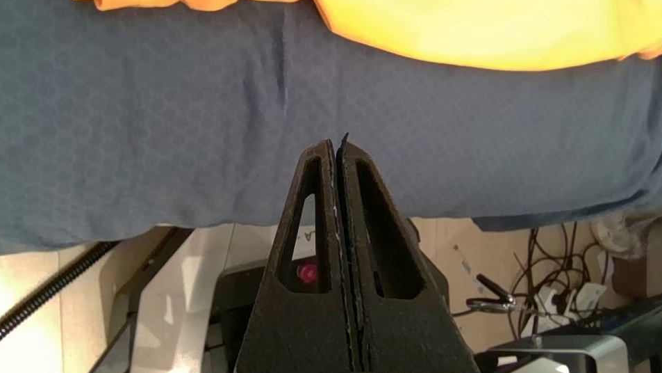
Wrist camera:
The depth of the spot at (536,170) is 37.4 cm.
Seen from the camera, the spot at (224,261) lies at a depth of 55.9 cm.
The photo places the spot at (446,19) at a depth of 26.5 cm.
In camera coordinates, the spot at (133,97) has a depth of 19.1 cm.
